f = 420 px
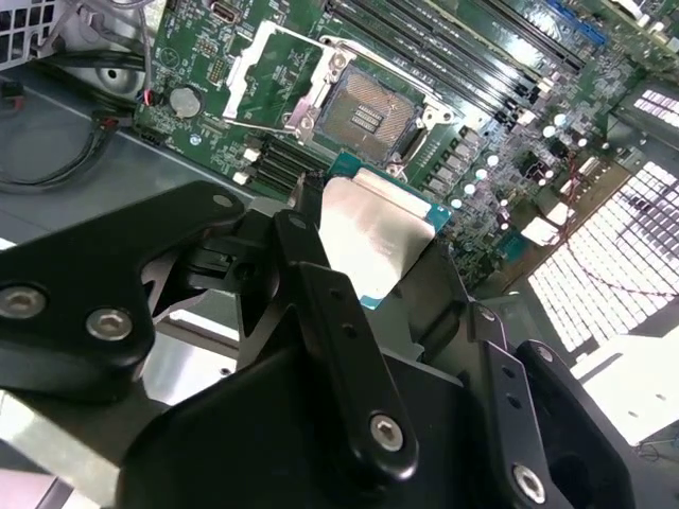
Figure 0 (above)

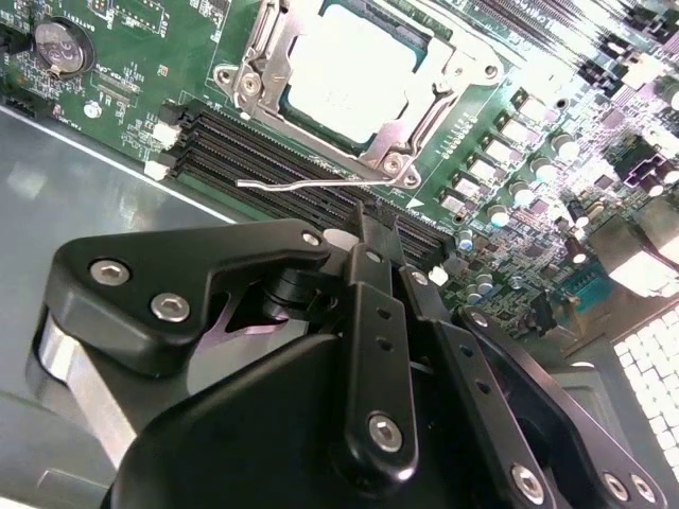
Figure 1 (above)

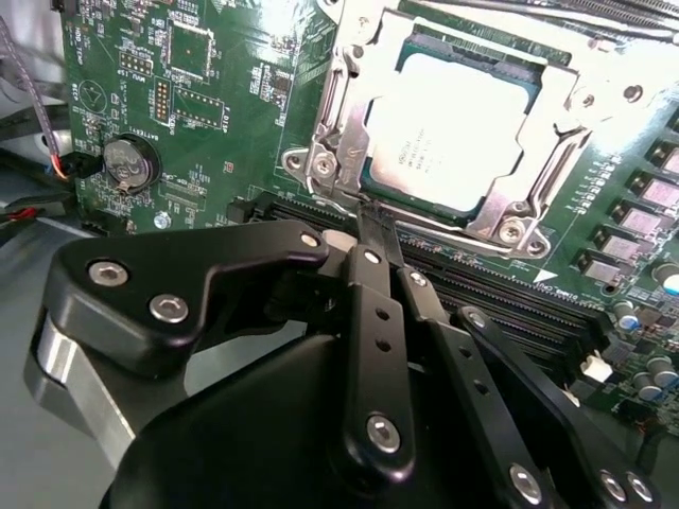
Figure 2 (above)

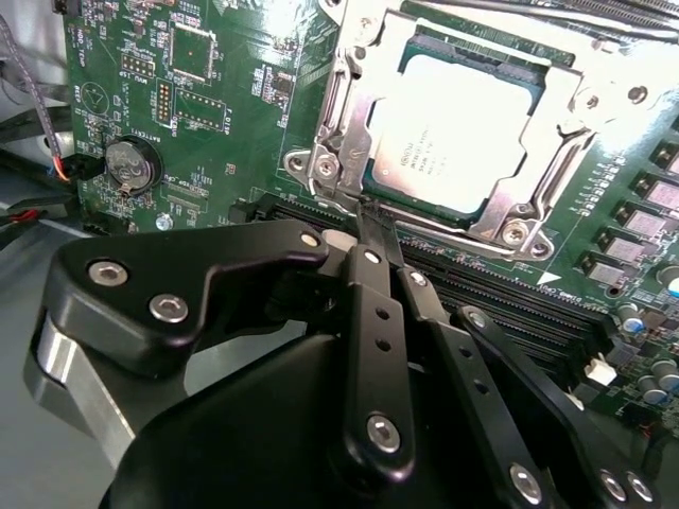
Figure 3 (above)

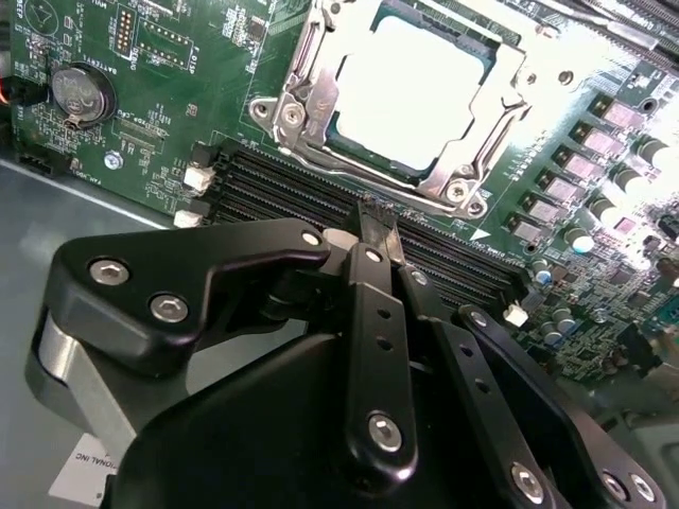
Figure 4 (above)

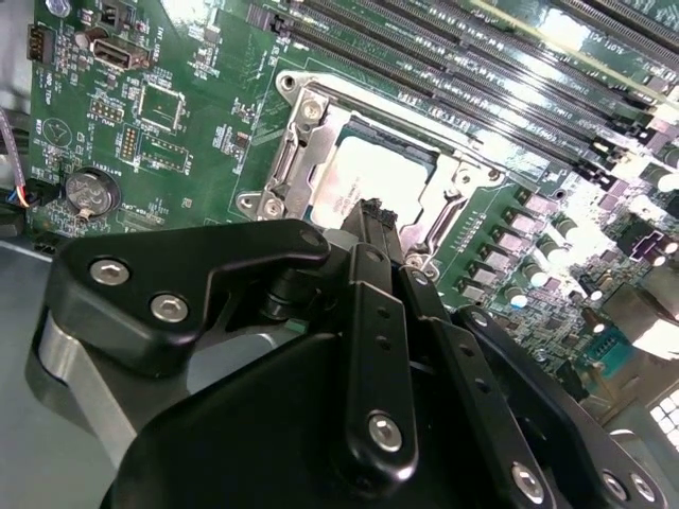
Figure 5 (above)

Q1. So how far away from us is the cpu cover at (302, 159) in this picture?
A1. 172 millimetres.

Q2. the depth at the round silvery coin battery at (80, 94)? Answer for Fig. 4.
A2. 158 millimetres.

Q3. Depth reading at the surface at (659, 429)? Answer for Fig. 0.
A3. 548 millimetres.

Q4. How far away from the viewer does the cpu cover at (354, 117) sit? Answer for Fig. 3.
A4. 137 millimetres.

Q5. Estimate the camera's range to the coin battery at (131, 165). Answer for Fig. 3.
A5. 167 millimetres.

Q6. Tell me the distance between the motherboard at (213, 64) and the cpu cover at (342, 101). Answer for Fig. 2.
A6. 49 millimetres.

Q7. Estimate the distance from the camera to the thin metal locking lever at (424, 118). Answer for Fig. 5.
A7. 167 millimetres.

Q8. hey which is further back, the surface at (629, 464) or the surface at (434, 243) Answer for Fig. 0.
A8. The surface at (434, 243).

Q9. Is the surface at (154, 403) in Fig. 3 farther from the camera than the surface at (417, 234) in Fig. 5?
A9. No.

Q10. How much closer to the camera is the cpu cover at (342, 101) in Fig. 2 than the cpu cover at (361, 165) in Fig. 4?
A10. 26 millimetres.

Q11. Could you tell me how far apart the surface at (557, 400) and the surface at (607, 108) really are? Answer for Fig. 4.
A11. 103 millimetres.

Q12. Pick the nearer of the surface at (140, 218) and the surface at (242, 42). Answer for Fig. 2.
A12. The surface at (242, 42).

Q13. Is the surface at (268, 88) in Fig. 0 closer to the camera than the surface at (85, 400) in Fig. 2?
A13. No.

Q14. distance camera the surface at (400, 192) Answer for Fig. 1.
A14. 201 millimetres.

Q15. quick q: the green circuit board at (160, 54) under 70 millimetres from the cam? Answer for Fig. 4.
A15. No.

